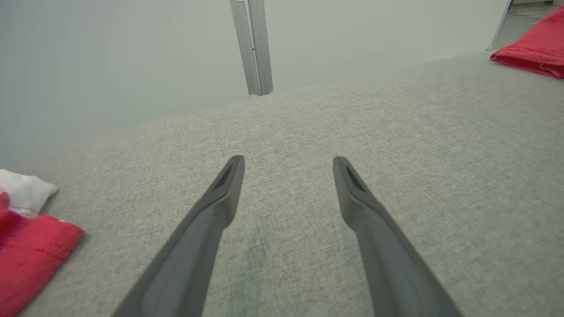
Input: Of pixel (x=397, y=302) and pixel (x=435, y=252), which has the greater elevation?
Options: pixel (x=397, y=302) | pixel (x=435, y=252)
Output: pixel (x=397, y=302)
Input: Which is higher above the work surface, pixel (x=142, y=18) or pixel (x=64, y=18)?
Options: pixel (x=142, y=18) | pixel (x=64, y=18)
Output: pixel (x=64, y=18)
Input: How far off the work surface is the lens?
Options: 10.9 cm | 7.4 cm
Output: 10.9 cm
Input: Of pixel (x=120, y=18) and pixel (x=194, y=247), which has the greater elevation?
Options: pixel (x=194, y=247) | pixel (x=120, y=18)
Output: pixel (x=120, y=18)
